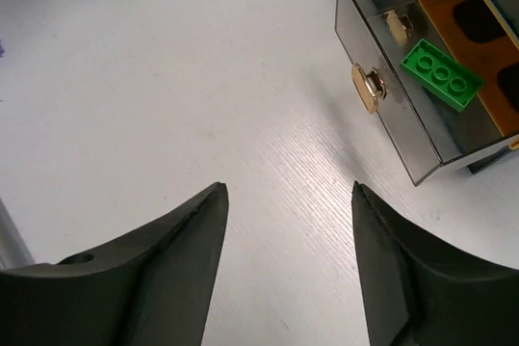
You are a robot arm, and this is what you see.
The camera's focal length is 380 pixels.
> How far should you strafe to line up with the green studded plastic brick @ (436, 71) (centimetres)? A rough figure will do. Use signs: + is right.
+12
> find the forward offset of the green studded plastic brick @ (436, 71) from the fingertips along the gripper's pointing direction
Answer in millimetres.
171
